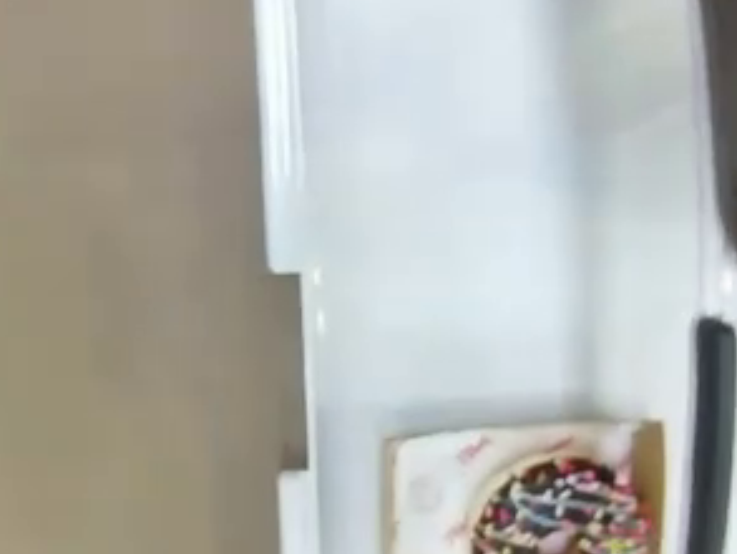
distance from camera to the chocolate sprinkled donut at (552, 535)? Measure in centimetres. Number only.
42.7
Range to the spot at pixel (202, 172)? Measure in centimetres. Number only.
43.6
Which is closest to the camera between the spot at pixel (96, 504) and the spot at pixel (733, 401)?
spot at pixel (733, 401)
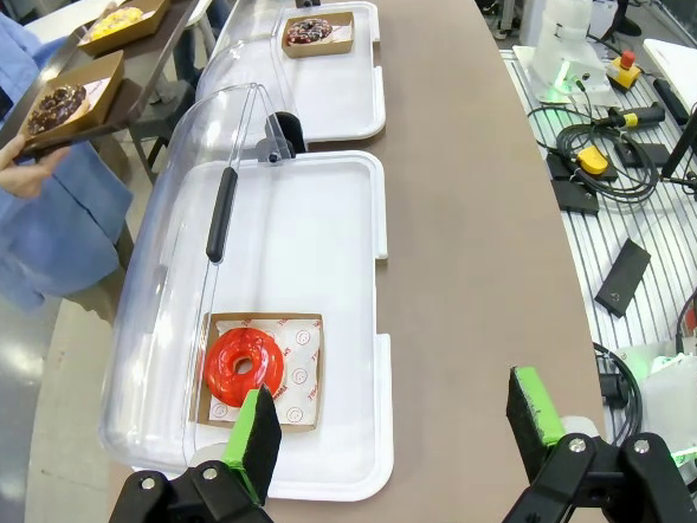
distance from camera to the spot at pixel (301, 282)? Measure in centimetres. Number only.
53.0
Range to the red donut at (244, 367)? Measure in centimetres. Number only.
46.2
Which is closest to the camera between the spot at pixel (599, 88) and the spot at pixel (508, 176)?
spot at pixel (508, 176)
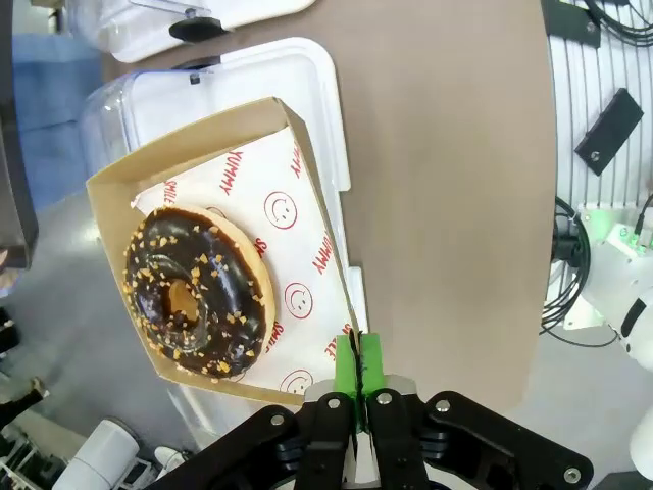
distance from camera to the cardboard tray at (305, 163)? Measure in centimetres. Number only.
14.9
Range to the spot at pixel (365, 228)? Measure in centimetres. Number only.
45.4
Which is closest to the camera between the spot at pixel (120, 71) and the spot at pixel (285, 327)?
spot at pixel (285, 327)
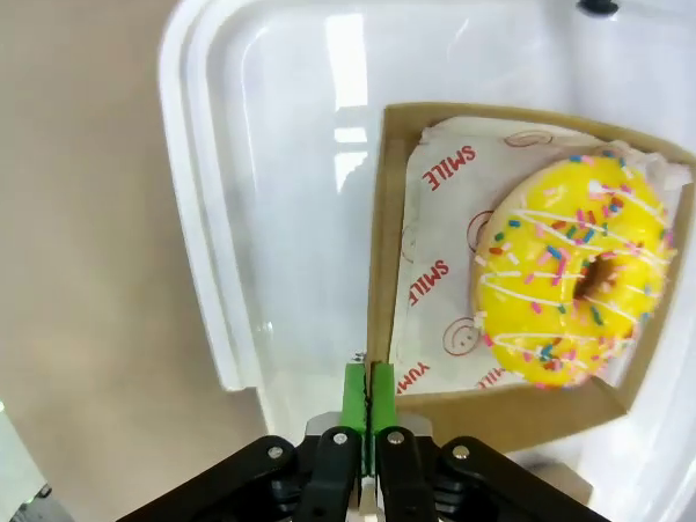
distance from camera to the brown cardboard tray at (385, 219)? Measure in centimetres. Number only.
15.5
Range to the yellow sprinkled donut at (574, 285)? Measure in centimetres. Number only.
14.6
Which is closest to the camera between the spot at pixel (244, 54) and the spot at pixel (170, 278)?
spot at pixel (244, 54)
